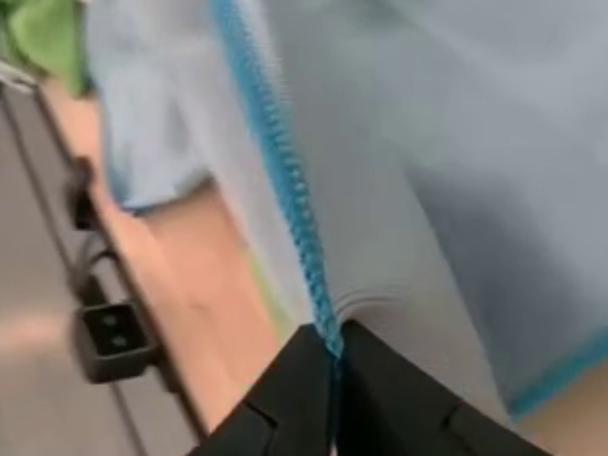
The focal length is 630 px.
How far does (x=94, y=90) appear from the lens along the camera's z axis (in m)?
0.490

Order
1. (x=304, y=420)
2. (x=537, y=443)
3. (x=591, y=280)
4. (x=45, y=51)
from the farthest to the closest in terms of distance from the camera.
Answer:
(x=45, y=51) → (x=537, y=443) → (x=591, y=280) → (x=304, y=420)

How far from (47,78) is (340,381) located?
0.562m

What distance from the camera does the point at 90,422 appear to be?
2.453 m

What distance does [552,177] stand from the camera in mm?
211

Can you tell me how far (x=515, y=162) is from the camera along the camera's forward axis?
0.723 ft

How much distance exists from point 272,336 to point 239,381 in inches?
1.73

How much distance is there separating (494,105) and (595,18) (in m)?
0.042

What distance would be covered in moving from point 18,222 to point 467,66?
10.373 ft

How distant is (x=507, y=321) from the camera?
221mm

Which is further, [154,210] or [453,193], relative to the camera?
[154,210]

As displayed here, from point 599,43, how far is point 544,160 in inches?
1.52

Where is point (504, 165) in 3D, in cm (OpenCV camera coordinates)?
(6.9, -2.1, 22.3)

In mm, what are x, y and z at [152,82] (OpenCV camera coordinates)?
(-97, -92, 395)

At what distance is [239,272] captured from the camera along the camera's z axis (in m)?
0.355

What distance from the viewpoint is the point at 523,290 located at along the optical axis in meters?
0.218

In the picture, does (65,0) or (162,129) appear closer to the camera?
(162,129)

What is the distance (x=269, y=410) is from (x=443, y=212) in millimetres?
178

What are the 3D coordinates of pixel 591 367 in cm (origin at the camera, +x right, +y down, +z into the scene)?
(9.1, 4.5, 20.4)

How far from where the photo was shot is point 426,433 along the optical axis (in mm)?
67

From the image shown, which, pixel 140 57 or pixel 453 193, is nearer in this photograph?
pixel 453 193

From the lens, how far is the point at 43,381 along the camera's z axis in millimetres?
2826

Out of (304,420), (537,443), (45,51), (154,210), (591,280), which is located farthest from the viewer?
(45,51)
